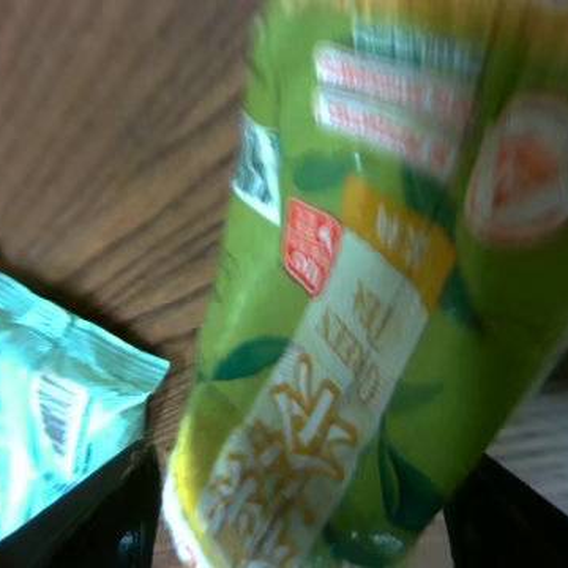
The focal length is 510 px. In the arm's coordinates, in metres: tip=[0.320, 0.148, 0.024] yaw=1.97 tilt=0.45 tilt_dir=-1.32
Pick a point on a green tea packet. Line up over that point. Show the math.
Green tea packet: at (474, 133)
Where the gripper would land: (298, 469)
Error right in the picture ~ 0.024 m
Error up in the picture ~ 0.062 m
Picture right, in the arm's axes = (cos(yaw), sin(yaw)) = (cos(1.97), sin(1.97)) = (-0.389, 0.921)
Picture up, in the arm's axes = (-sin(yaw), cos(yaw)) = (-0.921, -0.389)
Move = error right * picture right + error up * picture up = 0.024 * (-0.389, 0.921) + 0.062 * (-0.921, -0.389) = (-0.066, -0.002) m
Goal = tip + move = (0.320, 0.148) + (-0.066, -0.002) = (0.254, 0.146) m
Length of the move = sqrt((-0.066)**2 + (-0.002)**2) = 0.066 m
Lined up already (within 0.02 m)? 0.066 >= 0.02, so no
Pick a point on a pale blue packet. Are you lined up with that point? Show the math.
Pale blue packet: at (43, 381)
Where the gripper would land: (298, 469)
Error right in the picture ~ -0.085 m
Error up in the picture ~ -0.011 m (as if seen from straight overhead; perspective puts the point's pixel above the landing spot)
Picture right, in the arm's axes = (cos(yaw), sin(yaw)) = (cos(1.97), sin(1.97)) = (-0.389, 0.921)
Picture up, in the arm's axes = (-sin(yaw), cos(yaw)) = (-0.921, -0.389)
Move = error right * picture right + error up * picture up = -0.085 * (-0.389, 0.921) + (-0.011) * (-0.921, -0.389) = (0.043, -0.074) m
Goal = tip + move = (0.320, 0.148) + (0.043, -0.074) = (0.363, 0.074) m
Length of the move = sqrt(0.043**2 + (-0.074)**2) = 0.086 m
Lined up (within 0.02 m)? 0.086 >= 0.02, so no
